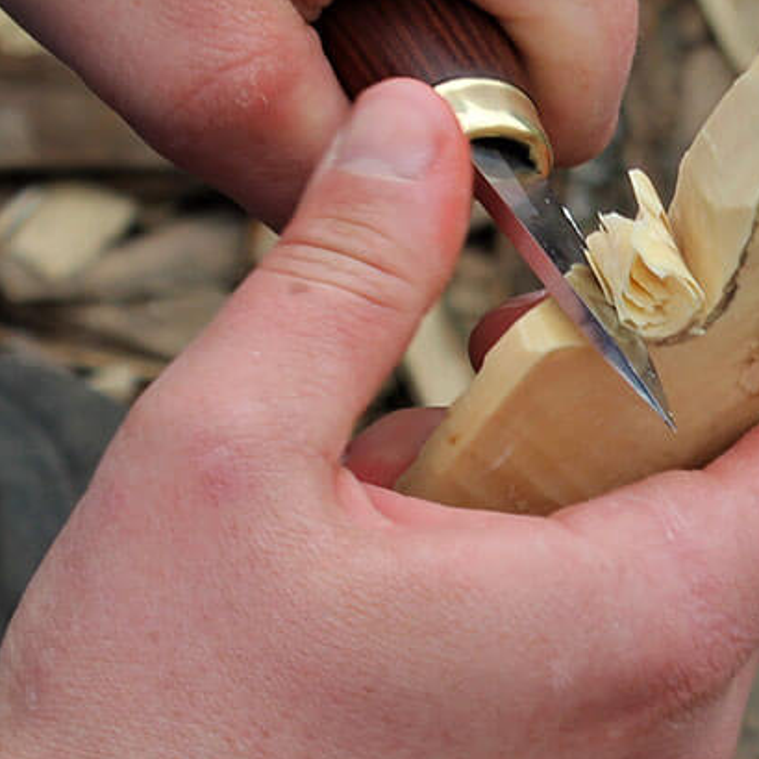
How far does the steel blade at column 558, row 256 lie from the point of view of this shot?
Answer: Roughly 14.1in.
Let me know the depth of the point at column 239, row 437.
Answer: That's 13.0in.
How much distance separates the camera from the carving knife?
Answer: It's about 14.5in away.
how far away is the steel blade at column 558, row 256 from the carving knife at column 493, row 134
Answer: Looks like 1.0in.
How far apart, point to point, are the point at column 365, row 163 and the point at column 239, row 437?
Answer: Around 2.0in, point to point.
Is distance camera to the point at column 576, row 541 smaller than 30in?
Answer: Yes
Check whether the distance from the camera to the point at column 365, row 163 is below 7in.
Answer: No
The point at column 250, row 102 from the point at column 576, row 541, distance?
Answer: The distance is about 4.0in.
